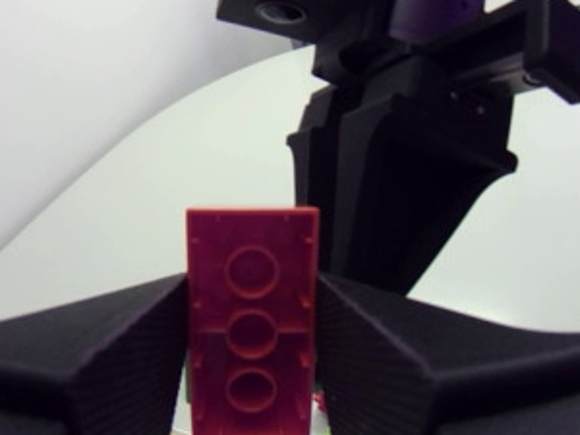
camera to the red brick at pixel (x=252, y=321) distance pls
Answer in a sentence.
The distance between the lens and the red brick at pixel (x=252, y=321) is 10.9 centimetres.
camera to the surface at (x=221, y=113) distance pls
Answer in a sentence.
The distance between the lens and the surface at (x=221, y=113) is 76.3 centimetres.
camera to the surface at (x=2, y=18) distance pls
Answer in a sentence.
The distance between the lens and the surface at (x=2, y=18) is 53.9 centimetres.
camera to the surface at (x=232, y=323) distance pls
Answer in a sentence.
The distance between the lens and the surface at (x=232, y=323) is 10.8 centimetres.
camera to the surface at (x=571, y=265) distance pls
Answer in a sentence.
The distance between the lens and the surface at (x=571, y=265) is 34.2 centimetres.
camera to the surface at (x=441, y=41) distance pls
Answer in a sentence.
The distance between the lens and the surface at (x=441, y=41) is 11.6 centimetres.
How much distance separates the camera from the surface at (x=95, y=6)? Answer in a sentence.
From the look of it, the surface at (x=95, y=6) is 69.2 centimetres from the camera.
